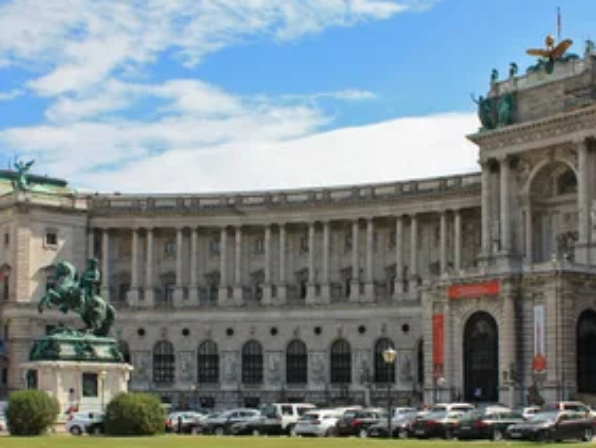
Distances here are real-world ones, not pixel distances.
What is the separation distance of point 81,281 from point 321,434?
15468mm

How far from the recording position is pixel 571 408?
2460 inches

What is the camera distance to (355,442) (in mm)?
53951

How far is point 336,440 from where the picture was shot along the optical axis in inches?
2267

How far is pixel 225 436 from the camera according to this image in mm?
65652

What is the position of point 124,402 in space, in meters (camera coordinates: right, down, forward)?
(-7.51, 7.70, 57.55)

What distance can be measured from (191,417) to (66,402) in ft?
31.7

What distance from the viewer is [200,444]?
161 feet

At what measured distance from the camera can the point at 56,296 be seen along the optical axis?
2780 inches

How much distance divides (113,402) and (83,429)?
220 inches

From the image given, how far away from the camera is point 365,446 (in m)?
49.2

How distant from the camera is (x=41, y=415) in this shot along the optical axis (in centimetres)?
5710

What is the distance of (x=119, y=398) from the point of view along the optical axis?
2291 inches

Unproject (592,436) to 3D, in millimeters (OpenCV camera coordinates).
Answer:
(12904, 9285, 58006)

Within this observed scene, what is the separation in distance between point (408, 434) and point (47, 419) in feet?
63.6

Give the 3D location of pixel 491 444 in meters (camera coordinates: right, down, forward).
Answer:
(7.61, 8.70, 52.34)
